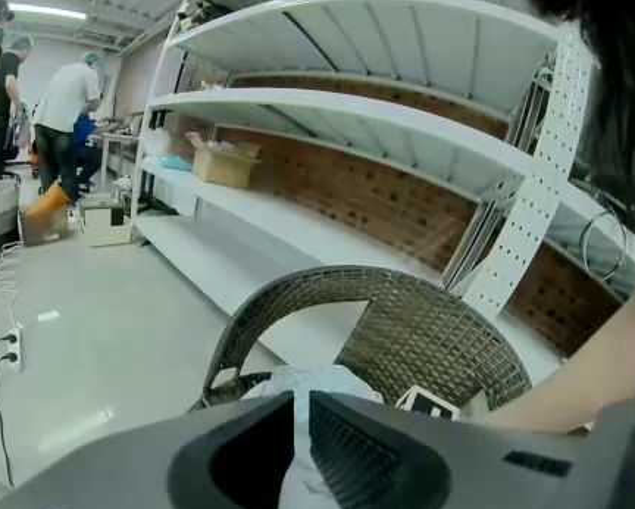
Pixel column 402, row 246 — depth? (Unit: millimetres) About 1174 millimetres from the camera.
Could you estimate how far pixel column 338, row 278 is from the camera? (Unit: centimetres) Estimated at 45.6 centimetres.
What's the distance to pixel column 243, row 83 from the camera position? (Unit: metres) 1.519 metres, roughly.
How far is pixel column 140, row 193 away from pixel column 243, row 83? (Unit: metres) Close to 1.549 metres.
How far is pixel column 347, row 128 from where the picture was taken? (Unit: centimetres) It's about 83.0 centimetres away.
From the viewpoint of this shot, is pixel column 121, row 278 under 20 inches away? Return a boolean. False
